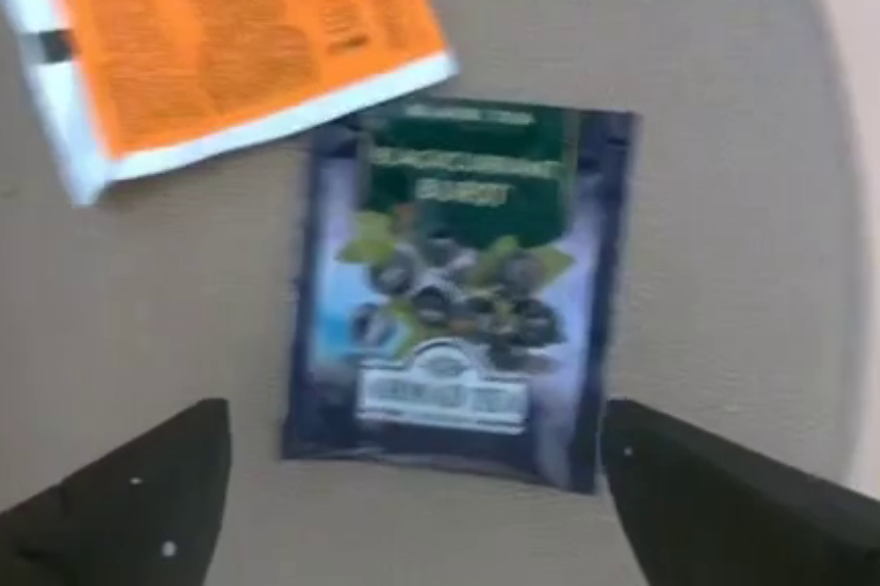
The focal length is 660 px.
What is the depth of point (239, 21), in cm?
13.4
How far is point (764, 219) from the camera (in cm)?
13.1
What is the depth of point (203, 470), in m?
0.09
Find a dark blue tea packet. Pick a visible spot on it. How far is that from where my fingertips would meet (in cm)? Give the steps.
Where the fingertips would meet: pixel (423, 426), depth ≈ 10.9 cm
Dark blue tea packet: pixel (458, 299), depth ≈ 13.2 cm
Ahead = object depth − fingertip depth = 13.2 − 10.9 = 2.3 cm
Right of the fingertips ≈ 0.9 cm
Down from the fingertips ≈ -2.2 cm
Distance = √(ahead² + right² + down²) = √(2.3² + 0.9² + (-2.2)²) = 3.3 cm
